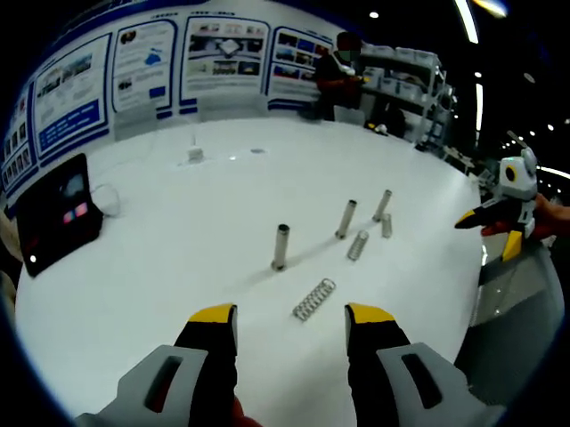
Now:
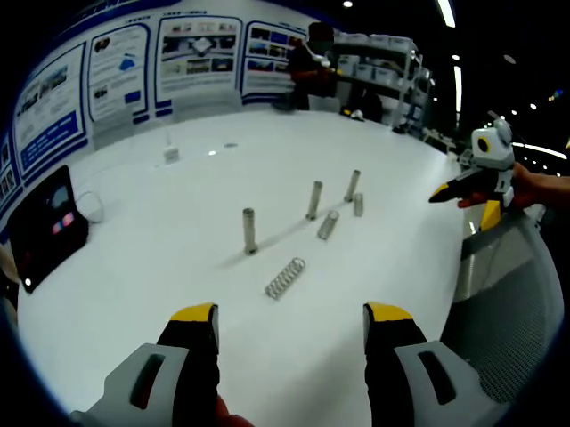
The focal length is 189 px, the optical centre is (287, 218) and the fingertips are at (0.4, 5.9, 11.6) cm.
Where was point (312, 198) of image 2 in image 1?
[344, 217]
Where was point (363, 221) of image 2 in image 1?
[391, 243]
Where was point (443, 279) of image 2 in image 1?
[461, 306]
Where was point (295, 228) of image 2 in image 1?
[324, 245]
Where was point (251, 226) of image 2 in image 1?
[284, 243]
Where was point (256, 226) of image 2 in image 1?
[288, 243]
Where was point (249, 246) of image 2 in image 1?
[278, 262]
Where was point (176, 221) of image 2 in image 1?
[199, 226]
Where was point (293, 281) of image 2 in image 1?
[322, 303]
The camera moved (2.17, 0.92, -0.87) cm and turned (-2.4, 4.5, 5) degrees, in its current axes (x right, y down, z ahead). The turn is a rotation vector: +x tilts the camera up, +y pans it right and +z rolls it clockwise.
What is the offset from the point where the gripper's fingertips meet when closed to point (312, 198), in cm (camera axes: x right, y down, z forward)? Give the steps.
Match in image 1: (344, 217)
Lens distortion: too large to triangulate
Estimated depth ≈ 25.0 cm
Right of the camera = (x - centre x) * depth / focal length = (312 - 287) * 25.0 / 189 = 3.3 cm
Down from the camera = (y - centre y) * depth / focal length = (198 - 218) * 25.0 / 189 = -2.6 cm
Offset = (right, down, depth) - fingertips = (3.3, -2.6, 25.0) - (0.4, 5.9, 11.6) = (2.9, -8.5, 13.4) cm
Between the fingers? no
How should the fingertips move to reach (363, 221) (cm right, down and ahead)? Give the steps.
Match in image 1: (391, 243)
Lens distortion: too large to triangulate
Estimated depth ≈ 27.8 cm
Right of the camera ≈ 11.8 cm
Down from the camera ≈ 0.6 cm
Offset = (right, down, depth) - fingertips = (11.8, 0.6, 27.8) - (0.4, 5.9, 11.6) = (11.4, -5.3, 16.2) cm
Between the fingers? no
